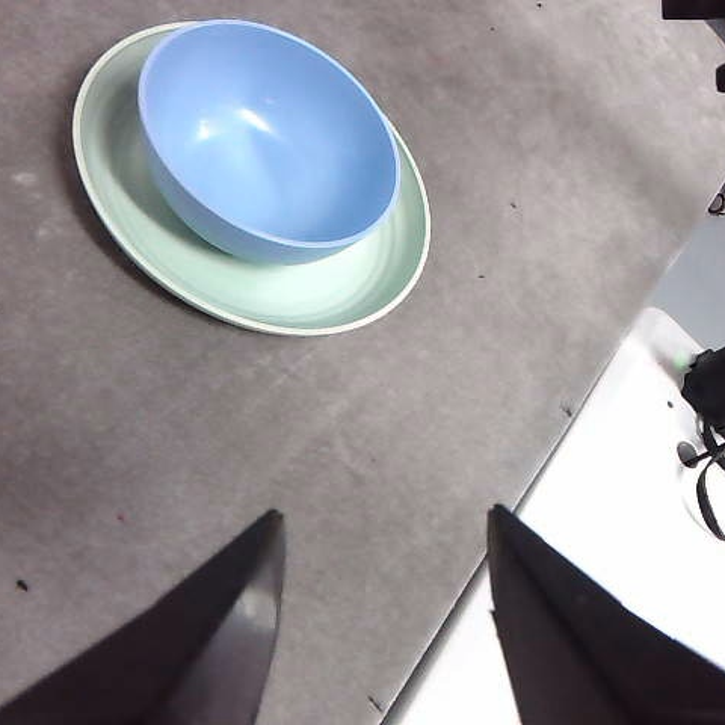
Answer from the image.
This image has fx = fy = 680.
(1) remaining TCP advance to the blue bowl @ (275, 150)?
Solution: 318 millimeters
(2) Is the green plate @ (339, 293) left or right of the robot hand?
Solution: left
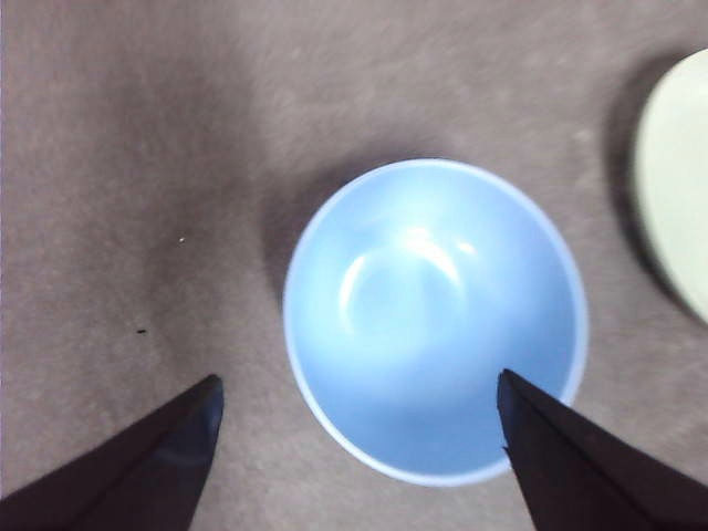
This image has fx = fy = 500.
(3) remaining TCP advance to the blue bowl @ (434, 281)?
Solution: 139 millimeters
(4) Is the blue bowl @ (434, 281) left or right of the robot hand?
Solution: right
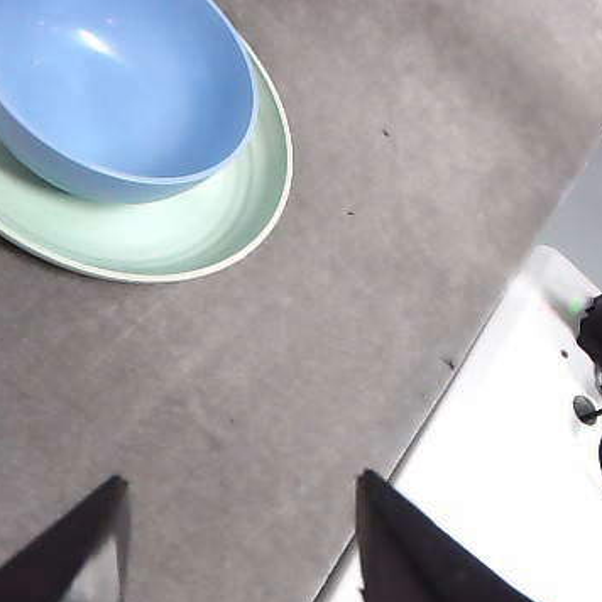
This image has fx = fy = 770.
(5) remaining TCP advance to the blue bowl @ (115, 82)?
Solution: 315 millimeters
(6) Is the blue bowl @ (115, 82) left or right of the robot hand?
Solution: left
